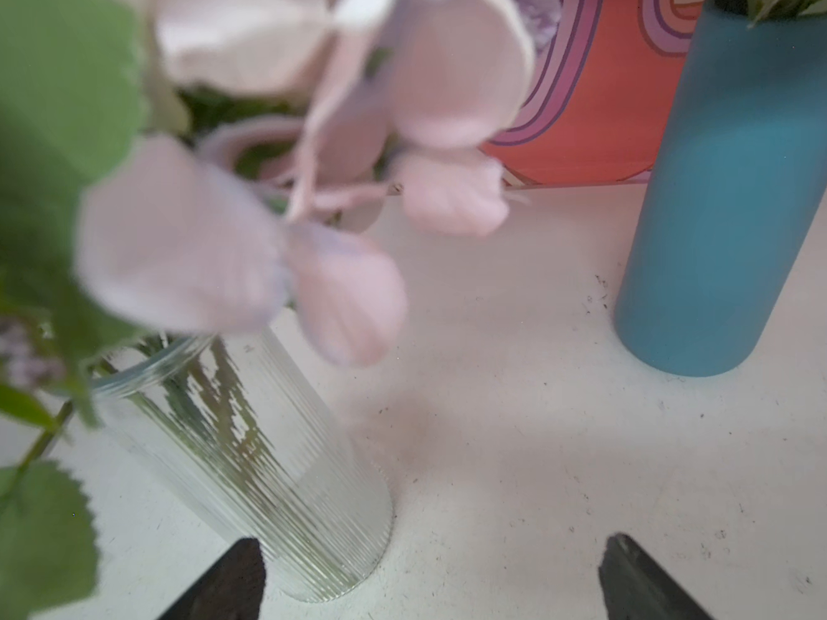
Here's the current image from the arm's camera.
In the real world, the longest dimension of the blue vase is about 0.205 meters.
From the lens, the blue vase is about 0.183 meters away.
